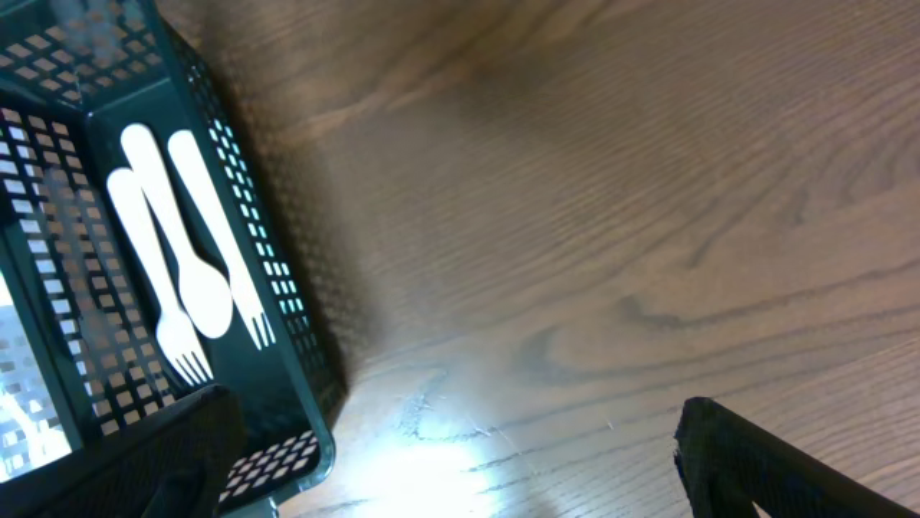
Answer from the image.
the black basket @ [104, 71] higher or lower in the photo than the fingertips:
higher
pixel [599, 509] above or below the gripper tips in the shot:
below
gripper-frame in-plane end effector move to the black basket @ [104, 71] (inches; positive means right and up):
-9.1, 2.2
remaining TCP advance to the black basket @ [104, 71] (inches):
9.8
